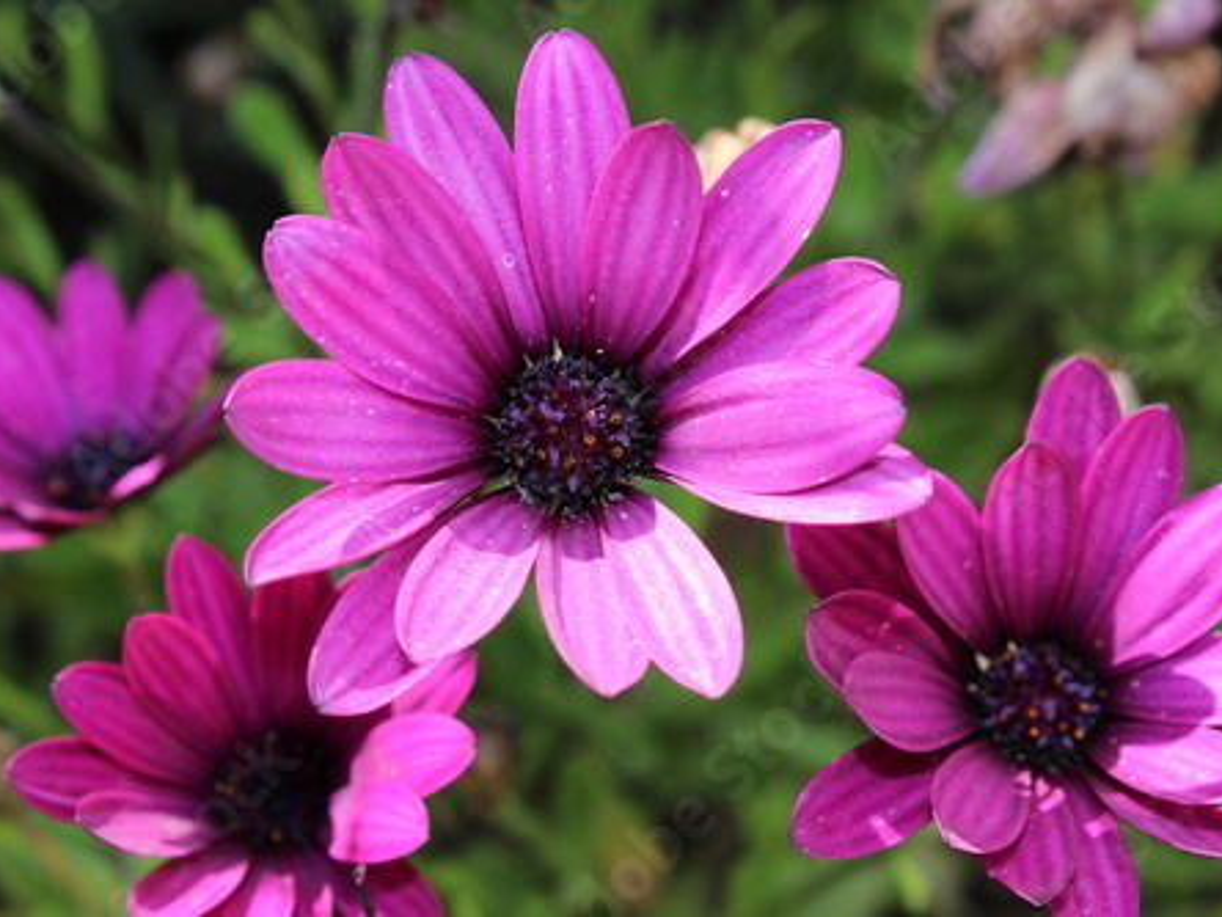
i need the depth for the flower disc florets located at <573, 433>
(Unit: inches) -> Around 8.7 in
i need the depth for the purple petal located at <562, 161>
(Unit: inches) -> Around 8.2 in
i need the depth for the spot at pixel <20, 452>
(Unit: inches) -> Around 10.7 in
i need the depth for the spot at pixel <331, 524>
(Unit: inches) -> Around 8.0 in
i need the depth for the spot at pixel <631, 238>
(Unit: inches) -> Around 8.2 in
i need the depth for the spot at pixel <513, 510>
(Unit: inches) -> Around 8.5 in
